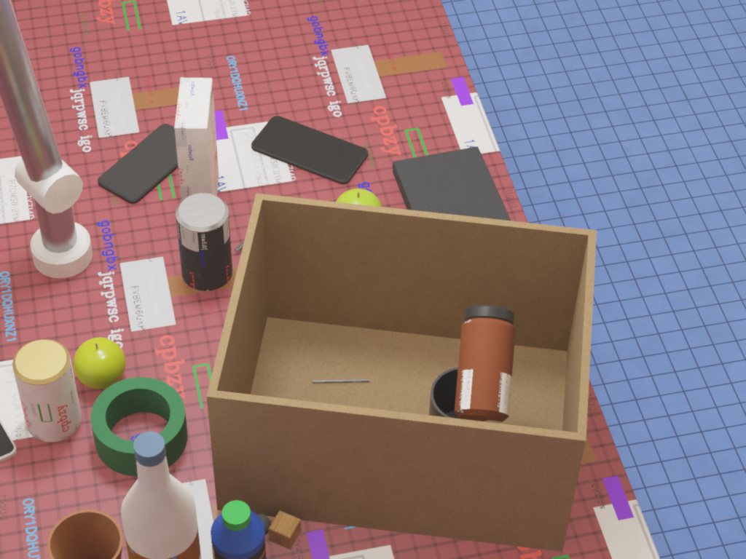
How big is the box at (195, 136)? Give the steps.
Real span ≈ 14.9 cm
Edges: (191, 78), (199, 192)
Apparent span = √((199 − 191)² + (192 − 78)²) = 114 px
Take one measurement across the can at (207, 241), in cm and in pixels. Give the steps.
Real span ≈ 6.5 cm
Edges: (179, 244), (230, 239)
Apparent span = √((230 − 179)² + (244 − 239)²) = 51 px
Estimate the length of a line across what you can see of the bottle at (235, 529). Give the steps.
Real span ≈ 5.7 cm
Edges: (210, 529), (264, 529)
Apparent span = 264 − 210 = 54 px
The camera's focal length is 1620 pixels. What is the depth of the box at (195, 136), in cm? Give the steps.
Distance from the camera = focal length × real span ÷ apparent span = 1620 × 14.9 ÷ 114 = 211.7 cm
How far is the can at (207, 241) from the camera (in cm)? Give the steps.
Distance from the camera = focal length × real span ÷ apparent span = 1620 × 6.5 ÷ 51 = 206.5 cm
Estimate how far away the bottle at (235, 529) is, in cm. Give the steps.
Distance from the camera = focal length × real span ÷ apparent span = 1620 × 5.7 ÷ 54 = 171.0 cm
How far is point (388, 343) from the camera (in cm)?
203.8
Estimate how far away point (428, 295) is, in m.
1.99
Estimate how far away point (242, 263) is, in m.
1.83
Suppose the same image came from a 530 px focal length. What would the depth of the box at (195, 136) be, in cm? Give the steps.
Distance from the camera = focal length × real span ÷ apparent span = 530 × 14.9 ÷ 114 = 69.3 cm
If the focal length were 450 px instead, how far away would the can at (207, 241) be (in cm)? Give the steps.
Distance from the camera = focal length × real span ÷ apparent span = 450 × 6.5 ÷ 51 = 57.4 cm
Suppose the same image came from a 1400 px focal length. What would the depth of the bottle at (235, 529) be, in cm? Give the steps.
Distance from the camera = focal length × real span ÷ apparent span = 1400 × 5.7 ÷ 54 = 147.8 cm
